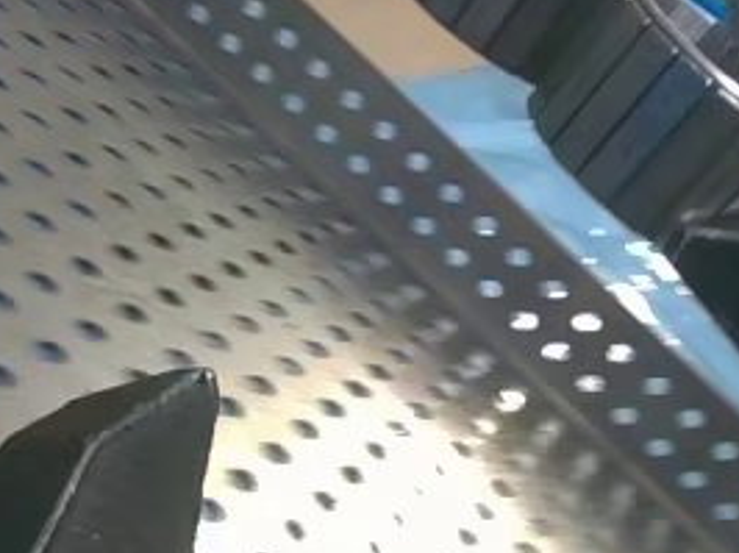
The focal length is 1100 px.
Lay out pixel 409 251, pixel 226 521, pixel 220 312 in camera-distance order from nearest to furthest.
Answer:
pixel 226 521 → pixel 220 312 → pixel 409 251

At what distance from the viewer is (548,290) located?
34.4 centimetres

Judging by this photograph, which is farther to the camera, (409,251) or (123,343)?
(409,251)

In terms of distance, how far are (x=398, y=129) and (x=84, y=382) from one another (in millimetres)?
161

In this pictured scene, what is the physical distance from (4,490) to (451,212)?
28.2 cm

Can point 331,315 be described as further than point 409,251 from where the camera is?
No

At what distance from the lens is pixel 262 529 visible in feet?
0.719

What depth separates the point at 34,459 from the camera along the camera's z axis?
7.7cm

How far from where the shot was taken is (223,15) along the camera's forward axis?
1.187 ft

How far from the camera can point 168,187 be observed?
29.3 centimetres

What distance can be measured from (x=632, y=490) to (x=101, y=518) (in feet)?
0.901

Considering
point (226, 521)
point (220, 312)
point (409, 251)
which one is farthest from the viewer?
point (409, 251)

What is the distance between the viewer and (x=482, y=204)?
1.135ft

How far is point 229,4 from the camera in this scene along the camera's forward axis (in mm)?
360

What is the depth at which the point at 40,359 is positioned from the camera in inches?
8.50

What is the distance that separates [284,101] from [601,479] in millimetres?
158

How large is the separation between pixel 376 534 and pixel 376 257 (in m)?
0.122

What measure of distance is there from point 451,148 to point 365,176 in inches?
1.19

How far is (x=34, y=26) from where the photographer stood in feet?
1.021

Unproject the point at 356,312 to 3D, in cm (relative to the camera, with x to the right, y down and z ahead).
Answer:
(-0.3, 1.1, 30.9)

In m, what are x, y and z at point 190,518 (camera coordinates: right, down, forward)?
(-0.016, 0.021, 0.096)

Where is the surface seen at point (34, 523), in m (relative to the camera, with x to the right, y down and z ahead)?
(-0.021, 0.016, 0.069)
